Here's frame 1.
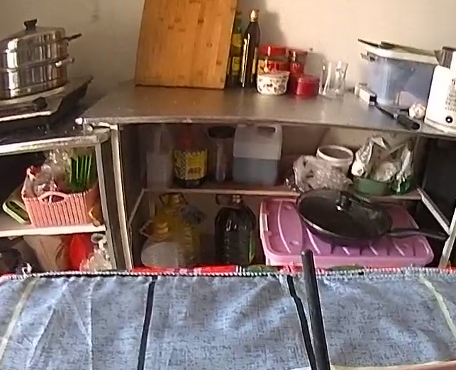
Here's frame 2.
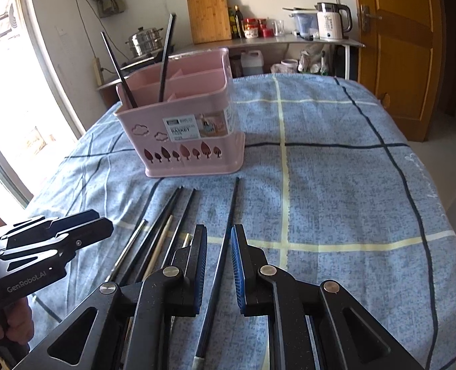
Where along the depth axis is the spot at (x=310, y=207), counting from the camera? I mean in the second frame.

Around 0.7 ft.

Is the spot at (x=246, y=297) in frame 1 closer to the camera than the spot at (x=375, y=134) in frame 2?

No.

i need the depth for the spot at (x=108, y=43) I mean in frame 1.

Around 4.8 ft.

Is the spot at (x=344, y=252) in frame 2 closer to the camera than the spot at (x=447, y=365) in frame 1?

Yes.

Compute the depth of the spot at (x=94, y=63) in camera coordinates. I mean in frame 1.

Around 4.9 ft.

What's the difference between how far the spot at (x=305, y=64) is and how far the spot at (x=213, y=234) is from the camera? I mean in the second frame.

Around 3.2 ft.

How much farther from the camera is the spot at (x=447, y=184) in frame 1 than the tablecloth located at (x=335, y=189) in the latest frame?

3.7 ft.

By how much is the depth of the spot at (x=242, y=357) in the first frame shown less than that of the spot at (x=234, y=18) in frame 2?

2.4 ft.

